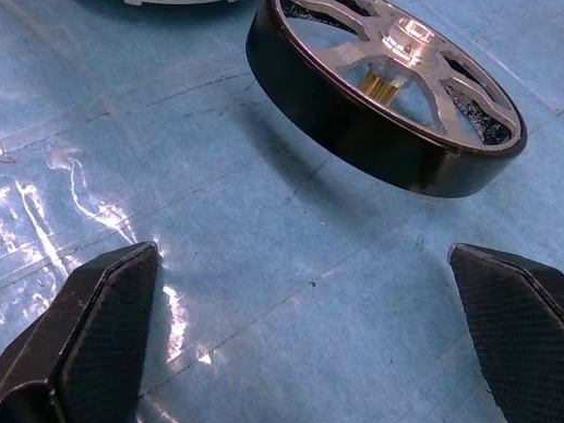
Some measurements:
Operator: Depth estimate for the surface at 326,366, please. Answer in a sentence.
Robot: From the viewpoint of this photo, the surface at 326,366 is 10.0 cm away.
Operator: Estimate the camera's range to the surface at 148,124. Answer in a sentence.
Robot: The camera is separated from the surface at 148,124 by 12.9 cm.
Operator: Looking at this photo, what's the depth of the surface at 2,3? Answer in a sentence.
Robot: Measured from the camera, the surface at 2,3 is 14.8 cm away.
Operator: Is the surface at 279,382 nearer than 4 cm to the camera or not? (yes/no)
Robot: no
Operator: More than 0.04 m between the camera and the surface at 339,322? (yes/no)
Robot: yes
